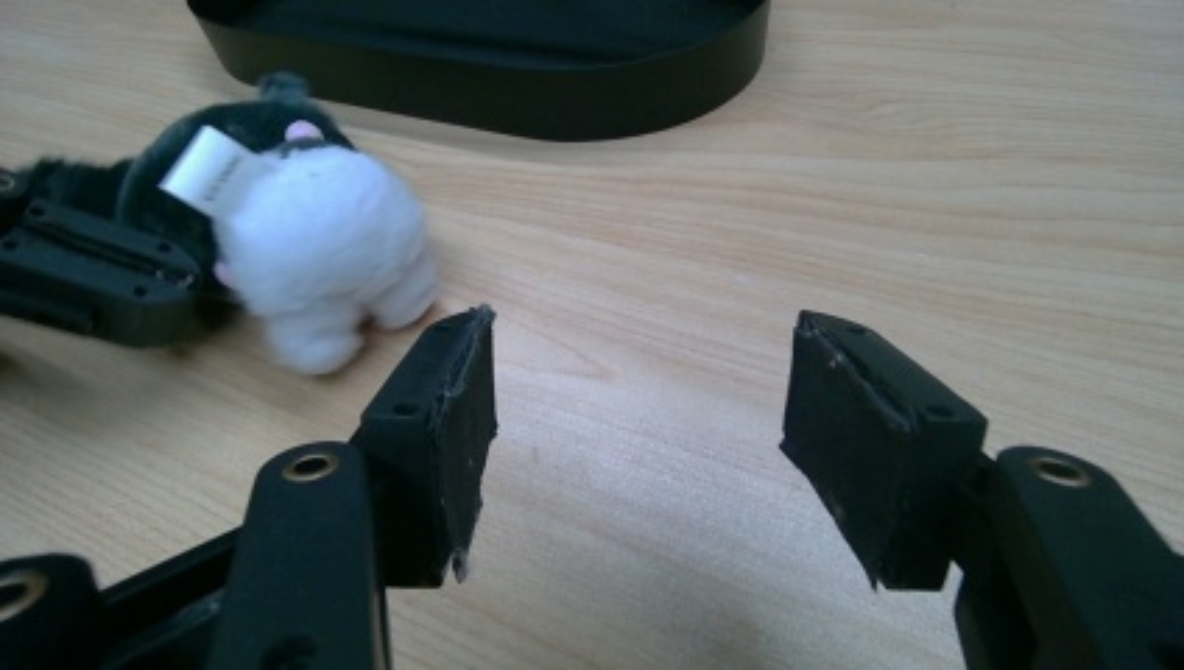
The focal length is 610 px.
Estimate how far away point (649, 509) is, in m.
0.139
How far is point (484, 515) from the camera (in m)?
0.142
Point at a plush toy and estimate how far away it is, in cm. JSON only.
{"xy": [311, 244], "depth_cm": 14.6}
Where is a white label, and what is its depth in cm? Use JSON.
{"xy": [216, 171], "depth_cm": 14.0}
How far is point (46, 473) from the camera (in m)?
0.161
